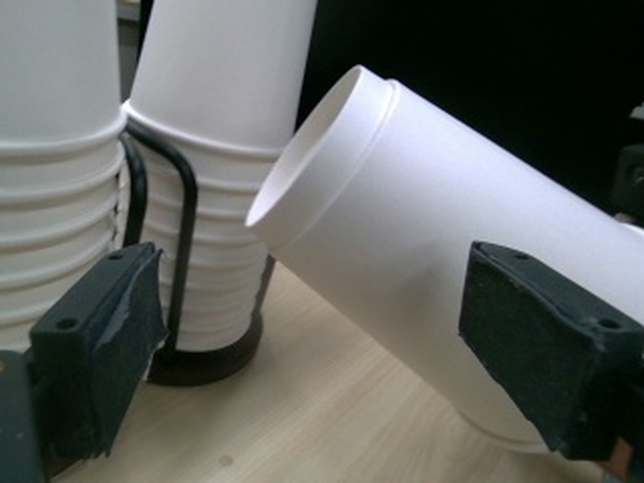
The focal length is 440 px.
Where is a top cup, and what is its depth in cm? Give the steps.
Position in the image: (218, 79)
Endpoints: (144, 50), (300, 78)
Apparent size = √((300 − 144)² + (78 − 50)²) = 158 px
Physical size ≈ 7.1 cm
Distance from the camera = focal length × physical size / apparent size = 440 × 7.1 / 158 = 19.8 cm
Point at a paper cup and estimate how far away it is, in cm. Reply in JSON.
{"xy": [391, 188], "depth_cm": 11.7}
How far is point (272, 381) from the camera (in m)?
0.259
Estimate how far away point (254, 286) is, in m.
0.252
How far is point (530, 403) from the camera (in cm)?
7.8
